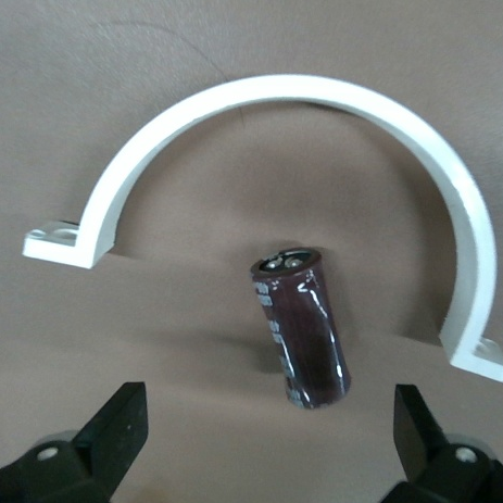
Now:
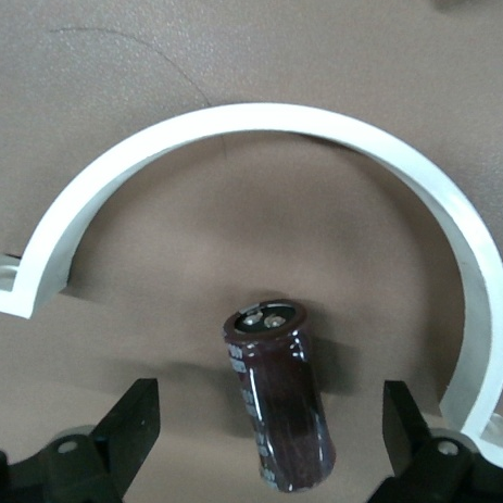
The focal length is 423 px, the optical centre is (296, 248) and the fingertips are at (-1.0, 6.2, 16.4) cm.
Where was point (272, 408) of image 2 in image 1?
[295, 334]
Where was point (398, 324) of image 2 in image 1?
[399, 265]
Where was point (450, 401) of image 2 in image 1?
[447, 329]
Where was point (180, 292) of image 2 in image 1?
[210, 247]
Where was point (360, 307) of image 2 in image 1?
[366, 252]
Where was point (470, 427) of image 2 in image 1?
[463, 347]
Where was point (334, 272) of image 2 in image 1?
[341, 221]
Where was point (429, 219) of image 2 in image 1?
[420, 170]
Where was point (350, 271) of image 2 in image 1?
[355, 220]
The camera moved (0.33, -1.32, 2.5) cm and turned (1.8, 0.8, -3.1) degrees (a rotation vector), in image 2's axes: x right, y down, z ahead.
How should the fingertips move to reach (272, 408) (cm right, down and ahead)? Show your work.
Match in image 1: (295, 334)
Lens distortion: small
Without the rotation = (295, 334) rotated by (-1.8, -0.8, 3.1) degrees = (284, 348)
Parallax in y = 348 - 408 = -60 px
Pixels from centre = 348 - 248 = 100 px
Depth = (focal length * move down - pixels from centre * move ahead) / parallax = (423 * (-1.32) - 100 * 2.5) / (-60) = (-558.36 - 250) / (-60) = -808.36 / (-60) = 13.5 cm
Right of the camera = (x - centre x) * depth / focal length = (272 - 296) * 13.5 / 423 = -0.8 cm
Down from the camera = (y - centre y) * depth / focal length = (408 - 248) * 13.5 / 423 = 5.1 cm
Offset = (right, down, depth) - fingertips = (-0.8, 5.1, 13.5) - (-1.0, 6.2, 16.4) = (0.2, -1.1, -2.9) cm
Between the fingers? maybe
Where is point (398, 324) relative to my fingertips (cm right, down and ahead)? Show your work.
Match in image 1: (399, 265)
Lens distortion: small
Without the rotation = (399, 265) rotated by (-1.8, -0.8, 3.1) degrees = (392, 284)
Parallax in y = 284 - 324 = -40 px
Pixels from centre = 284 - 248 = 36 px
Depth = (focal length * move down - pixels from centre * move ahead) / parallax = (423 * (-1.32) - 36 * 2.5) / (-40) = (-558.36 - 90) / (-40) = -648.36 / (-40) = 16.2 cm
Right of the camera = (x - centre x) * depth / focal length = (398 - 296) * 16.2 / 423 = 3.9 cm
Down from the camera = (y - centre y) * depth / focal length = (324 - 248) * 16.2 / 423 = 2.9 cm
Offset = (right, down, depth) - fingertips = (3.9, 2.9, 16.2) - (-1.0, 6.2, 16.4) = (4.9, -3.3, -0.2) cm
Between the fingers? no
